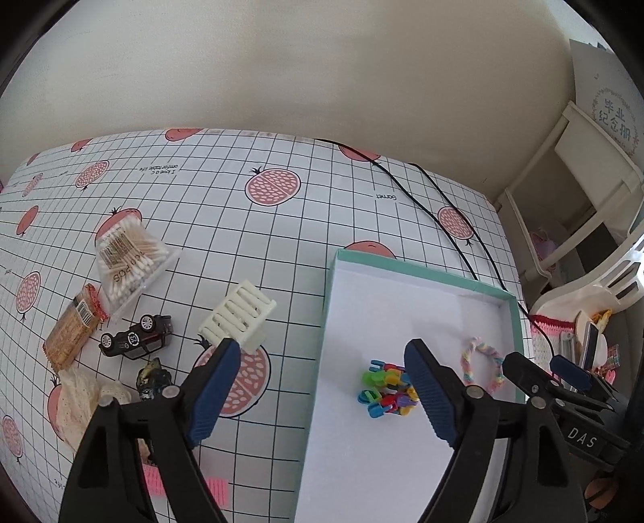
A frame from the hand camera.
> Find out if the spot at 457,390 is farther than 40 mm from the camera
yes
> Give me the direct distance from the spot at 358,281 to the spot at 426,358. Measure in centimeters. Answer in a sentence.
The distance separating the spot at 358,281 and the spot at 426,358 is roughly 15.6 cm.
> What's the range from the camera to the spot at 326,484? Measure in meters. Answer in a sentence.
Measured from the camera, the spot at 326,484 is 0.150 m away.
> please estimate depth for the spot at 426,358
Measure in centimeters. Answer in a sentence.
From where the picture was taken, the spot at 426,358 is about 8.7 cm away.
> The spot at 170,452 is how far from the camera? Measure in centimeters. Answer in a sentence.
The spot at 170,452 is at a depth of 4.0 cm.
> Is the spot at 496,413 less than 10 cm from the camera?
yes
